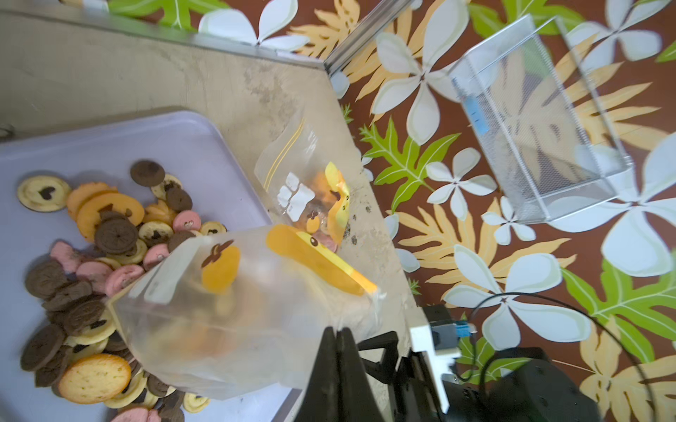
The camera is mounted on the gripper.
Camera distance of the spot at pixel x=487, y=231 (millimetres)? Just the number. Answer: 528
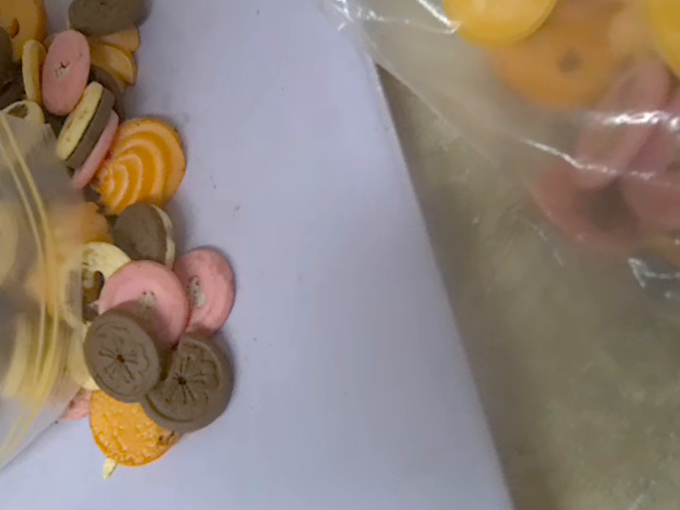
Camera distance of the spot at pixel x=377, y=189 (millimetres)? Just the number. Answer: 213
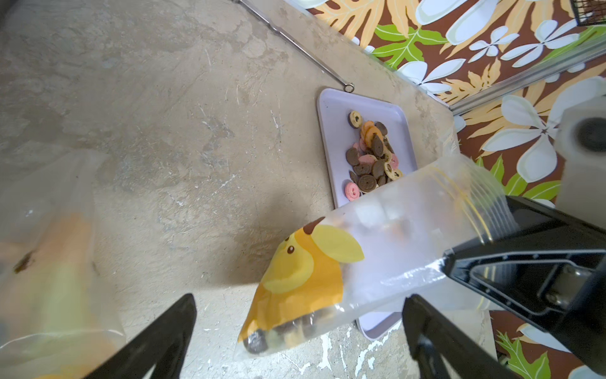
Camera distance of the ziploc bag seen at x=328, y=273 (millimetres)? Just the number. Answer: 163
